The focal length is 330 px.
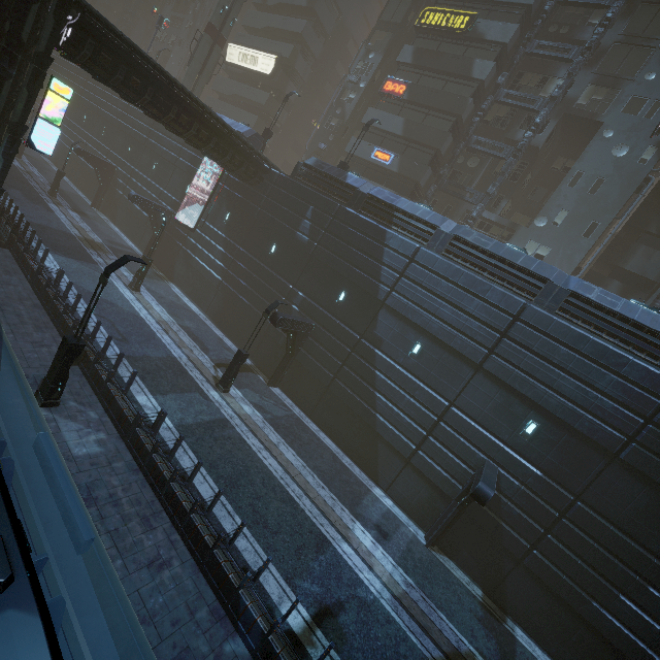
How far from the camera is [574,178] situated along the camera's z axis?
84.0 ft

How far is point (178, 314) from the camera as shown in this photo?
907 inches

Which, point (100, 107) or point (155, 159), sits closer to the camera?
point (155, 159)

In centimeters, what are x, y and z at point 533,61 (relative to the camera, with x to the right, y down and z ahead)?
(1714, -2260, 2777)

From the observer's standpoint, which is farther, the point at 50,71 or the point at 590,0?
the point at 50,71

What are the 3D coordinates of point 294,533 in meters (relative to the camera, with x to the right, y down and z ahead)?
(-1.28, 7.31, 11.85)

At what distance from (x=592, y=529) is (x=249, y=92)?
5319 cm

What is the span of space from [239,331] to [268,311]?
8.08 metres

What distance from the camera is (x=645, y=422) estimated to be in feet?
43.0

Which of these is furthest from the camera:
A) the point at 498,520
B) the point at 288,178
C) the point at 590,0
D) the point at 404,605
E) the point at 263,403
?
the point at 590,0

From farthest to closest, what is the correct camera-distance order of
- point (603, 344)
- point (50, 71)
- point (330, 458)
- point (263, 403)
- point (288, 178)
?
point (50, 71) → point (288, 178) → point (263, 403) → point (330, 458) → point (603, 344)

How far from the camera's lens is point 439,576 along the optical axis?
1413 cm

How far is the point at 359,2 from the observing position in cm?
4266

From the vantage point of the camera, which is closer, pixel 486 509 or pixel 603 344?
pixel 603 344

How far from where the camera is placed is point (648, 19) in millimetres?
24438

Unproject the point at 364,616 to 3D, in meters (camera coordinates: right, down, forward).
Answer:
(1.10, 9.13, 10.52)

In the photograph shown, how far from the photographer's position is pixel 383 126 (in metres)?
30.6

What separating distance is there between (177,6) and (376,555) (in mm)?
86472

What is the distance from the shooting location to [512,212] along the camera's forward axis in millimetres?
31438

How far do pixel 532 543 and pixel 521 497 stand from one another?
6.08ft

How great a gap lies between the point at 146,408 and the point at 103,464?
10.8ft

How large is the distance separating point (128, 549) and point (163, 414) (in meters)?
4.21

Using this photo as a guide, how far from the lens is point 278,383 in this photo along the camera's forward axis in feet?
69.4
